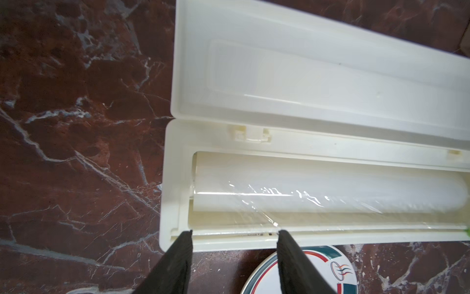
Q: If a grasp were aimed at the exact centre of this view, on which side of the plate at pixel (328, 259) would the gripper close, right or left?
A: left
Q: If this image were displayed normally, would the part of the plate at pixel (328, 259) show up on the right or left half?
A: right
